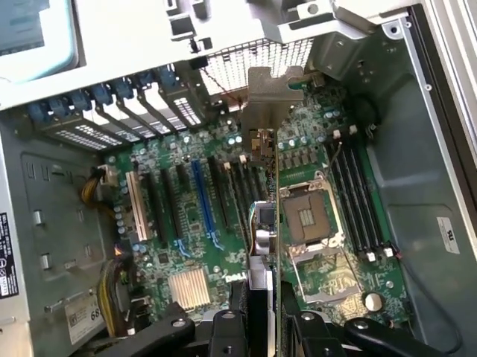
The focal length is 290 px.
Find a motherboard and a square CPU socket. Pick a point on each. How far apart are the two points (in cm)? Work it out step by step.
Motherboard: at (188, 187), depth ≈ 36.9 cm
Square CPU socket: at (303, 207), depth ≈ 35.4 cm
Gap in the image plane ≈ 14.4 cm
Depth gap = 36.9 - 35.4 = 1.5 cm
Distance = √(gap in the image plane² + depth gap²) = √(14.4² + 1.5²) = 14.5 cm
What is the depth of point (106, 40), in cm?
41.4
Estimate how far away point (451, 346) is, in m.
0.269
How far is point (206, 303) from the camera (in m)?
0.351
